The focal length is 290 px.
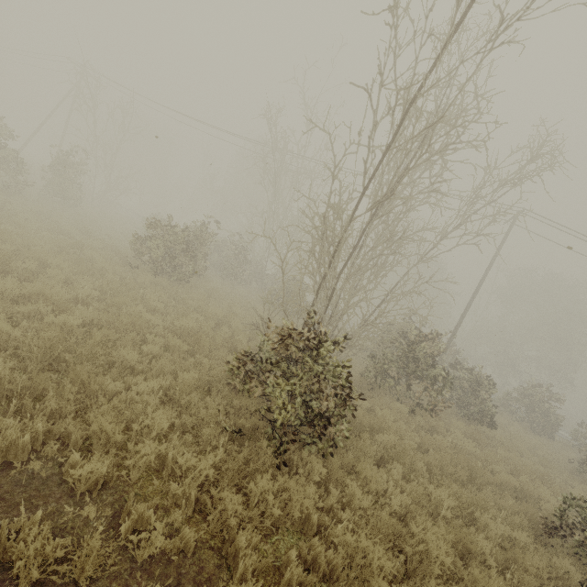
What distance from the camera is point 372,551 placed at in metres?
4.05

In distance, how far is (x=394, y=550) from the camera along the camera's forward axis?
14.9 ft

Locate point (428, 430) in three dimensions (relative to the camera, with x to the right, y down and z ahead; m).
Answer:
(4.90, 4.97, 10.64)

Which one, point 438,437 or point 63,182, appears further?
point 63,182

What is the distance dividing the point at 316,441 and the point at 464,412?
36.9 feet

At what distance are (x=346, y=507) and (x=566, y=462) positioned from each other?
16870 mm

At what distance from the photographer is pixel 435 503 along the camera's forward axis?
5863mm

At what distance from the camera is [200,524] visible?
12.1 feet

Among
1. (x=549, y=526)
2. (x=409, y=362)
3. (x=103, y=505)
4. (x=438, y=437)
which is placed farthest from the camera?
(x=409, y=362)

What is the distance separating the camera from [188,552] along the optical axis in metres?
3.28

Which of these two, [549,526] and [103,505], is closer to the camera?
[103,505]

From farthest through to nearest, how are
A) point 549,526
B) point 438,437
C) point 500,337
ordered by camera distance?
1. point 500,337
2. point 438,437
3. point 549,526

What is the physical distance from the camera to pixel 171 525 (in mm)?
3518

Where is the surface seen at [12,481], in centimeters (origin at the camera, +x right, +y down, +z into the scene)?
(-307, 205, 320)

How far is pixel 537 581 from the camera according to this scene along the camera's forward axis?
15.3 feet

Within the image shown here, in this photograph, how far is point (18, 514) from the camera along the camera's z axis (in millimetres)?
2947

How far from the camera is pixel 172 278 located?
13.3 m
